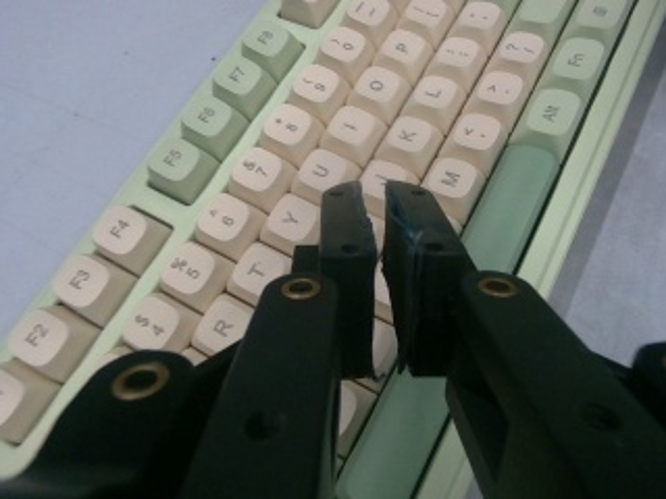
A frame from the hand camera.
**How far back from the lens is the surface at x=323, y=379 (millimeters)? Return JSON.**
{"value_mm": 59}

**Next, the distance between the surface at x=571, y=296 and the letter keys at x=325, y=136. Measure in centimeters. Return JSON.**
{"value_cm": 9.6}

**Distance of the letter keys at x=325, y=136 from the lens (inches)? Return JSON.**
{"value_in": 5.9}

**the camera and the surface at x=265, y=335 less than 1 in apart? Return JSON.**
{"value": false}

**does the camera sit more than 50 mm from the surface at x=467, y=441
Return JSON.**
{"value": true}

